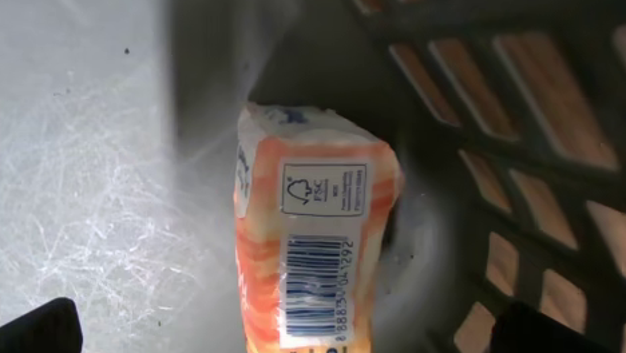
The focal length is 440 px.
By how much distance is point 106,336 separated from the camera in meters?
0.152

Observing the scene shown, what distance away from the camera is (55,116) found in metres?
0.127

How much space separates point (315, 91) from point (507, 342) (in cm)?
8.9

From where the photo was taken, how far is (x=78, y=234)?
14.0cm

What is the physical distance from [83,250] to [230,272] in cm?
5.1

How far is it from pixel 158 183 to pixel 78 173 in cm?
2.5

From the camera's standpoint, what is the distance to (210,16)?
0.422 ft

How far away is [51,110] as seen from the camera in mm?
126

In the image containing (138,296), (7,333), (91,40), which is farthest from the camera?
(138,296)

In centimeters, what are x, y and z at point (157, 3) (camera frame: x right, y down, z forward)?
(-4.6, -5.1, 12.3)

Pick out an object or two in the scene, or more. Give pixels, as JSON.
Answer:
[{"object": "basket", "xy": [581, 34]}, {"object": "orange packet", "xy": [312, 262]}]

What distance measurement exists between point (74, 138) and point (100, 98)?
0.016 metres

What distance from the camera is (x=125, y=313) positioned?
0.150 m

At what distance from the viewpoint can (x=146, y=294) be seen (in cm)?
15.0

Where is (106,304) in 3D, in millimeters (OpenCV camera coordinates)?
(-73, 45, 148)

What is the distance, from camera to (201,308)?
0.156 meters

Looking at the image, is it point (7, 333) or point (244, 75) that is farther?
point (244, 75)

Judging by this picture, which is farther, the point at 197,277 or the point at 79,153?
the point at 197,277
